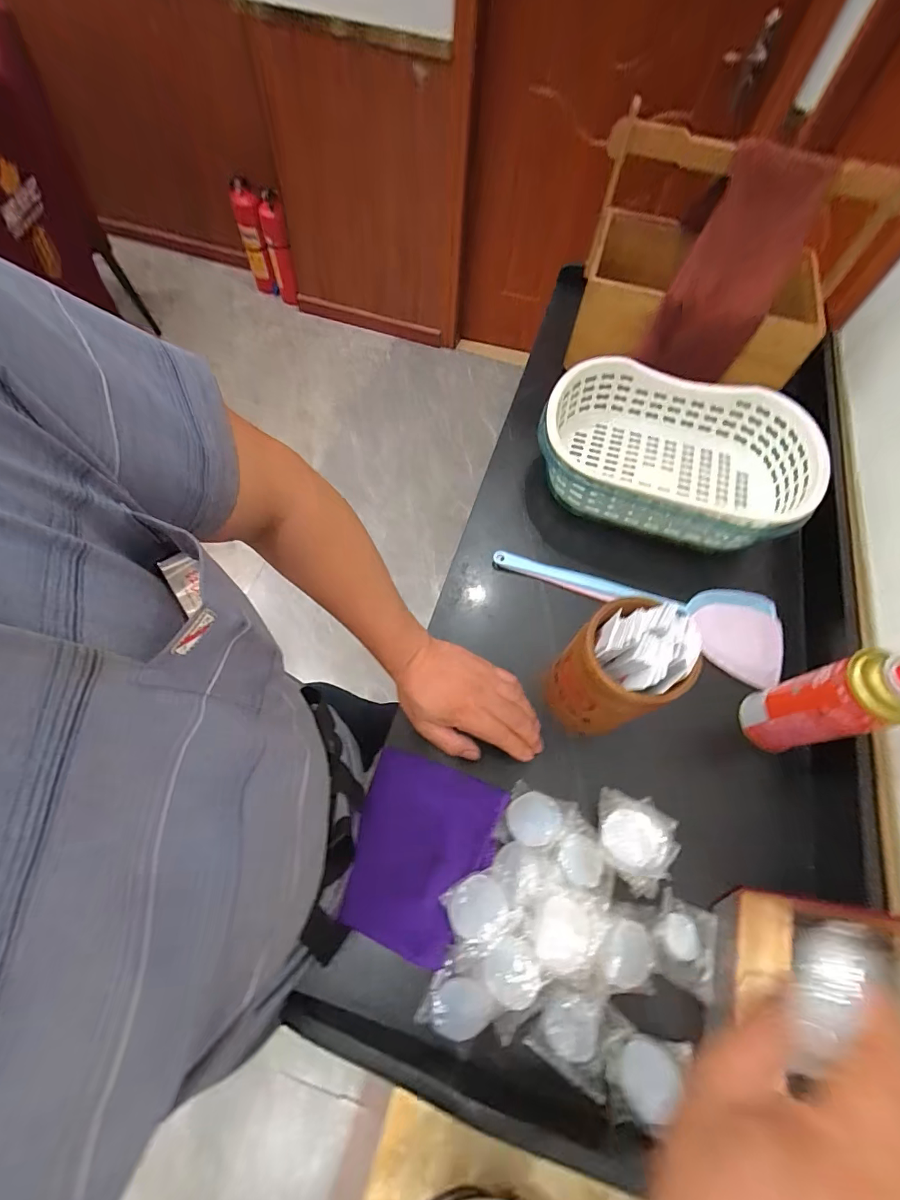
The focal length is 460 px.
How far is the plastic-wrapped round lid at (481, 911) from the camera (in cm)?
41.0
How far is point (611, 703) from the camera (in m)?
0.41
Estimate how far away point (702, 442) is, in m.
0.59
